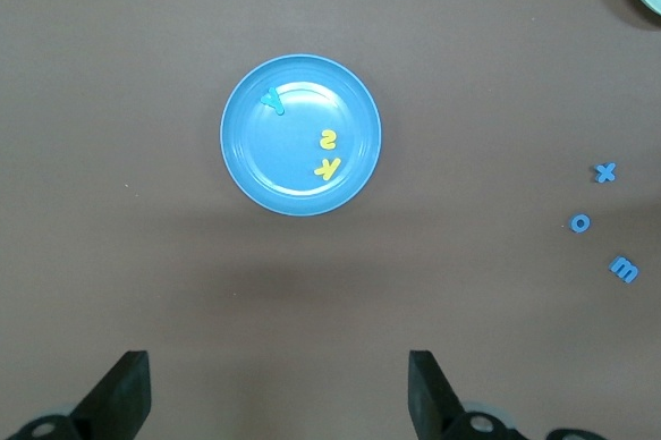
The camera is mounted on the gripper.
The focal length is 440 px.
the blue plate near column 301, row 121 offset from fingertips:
0.0 inches right; 4.7 inches up; 15.8 inches forward.
